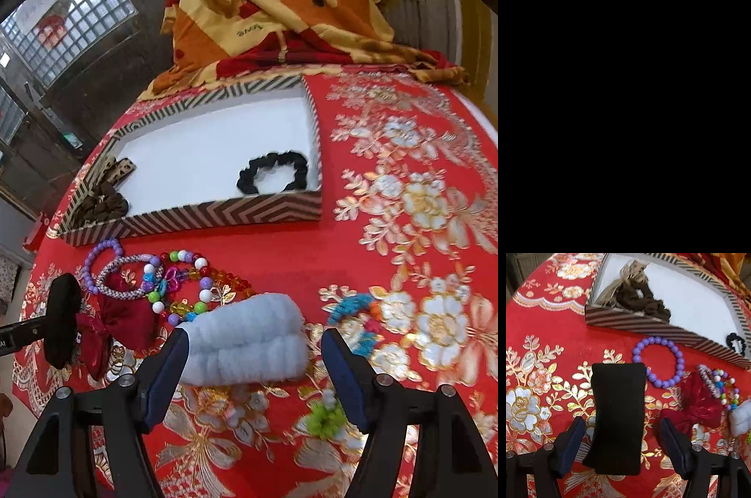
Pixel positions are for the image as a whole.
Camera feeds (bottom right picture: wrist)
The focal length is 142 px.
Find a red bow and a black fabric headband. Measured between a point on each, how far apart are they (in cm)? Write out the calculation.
Red bow: pixel (695, 408), depth ~ 14.6 cm
Black fabric headband: pixel (617, 416), depth ~ 11.6 cm
Offset across the image ~ 8.7 cm
Depth offset = 14.6 - 11.6 = 3.0 cm
Total distance = sqrt(offset across the image**2 + depth offset**2) = sqrt(8.7**2 + 3.0**2) = 9.2 cm
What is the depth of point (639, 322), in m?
0.146
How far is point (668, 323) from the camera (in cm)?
14.0
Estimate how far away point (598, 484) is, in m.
0.126
